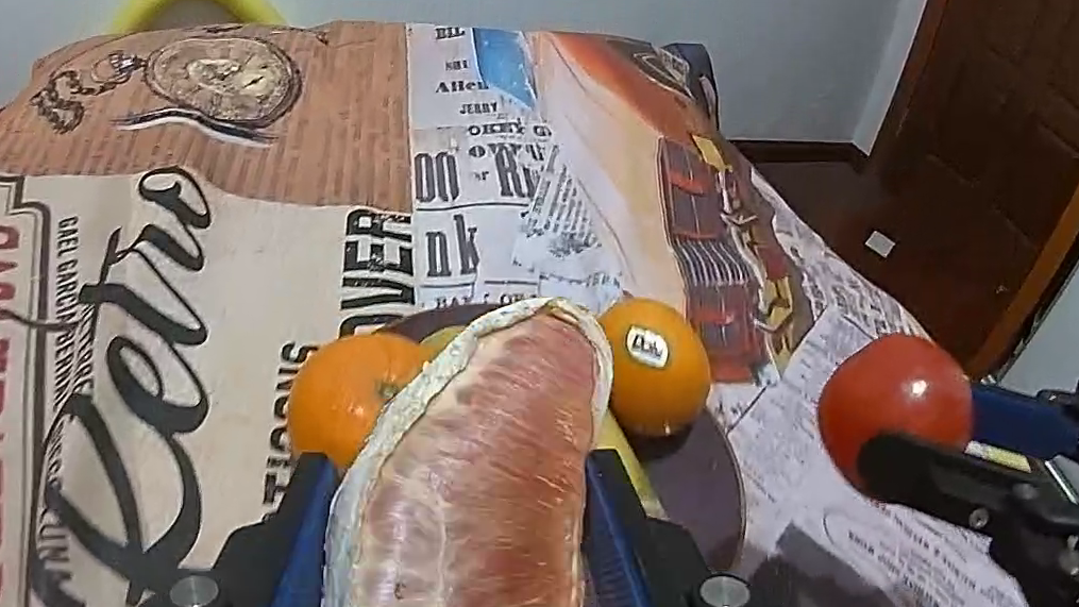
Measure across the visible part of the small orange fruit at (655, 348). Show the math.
Physical span ≈ 5.9 cm
Endpoints: (649, 300), (666, 435)
Span in pixels = √((666 − 649)² + (435 − 300)²) = 136 px
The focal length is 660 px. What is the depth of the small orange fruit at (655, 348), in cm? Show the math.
Distance = focal length × physical span / span in pixels = 660 × 5.9 / 136 = 28.6 cm
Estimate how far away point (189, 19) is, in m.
1.098
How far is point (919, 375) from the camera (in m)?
0.143
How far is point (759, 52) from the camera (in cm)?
163.9
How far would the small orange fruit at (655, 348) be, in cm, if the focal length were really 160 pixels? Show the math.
Distance = focal length × physical span / span in pixels = 160 × 5.9 / 136 = 6.9 cm
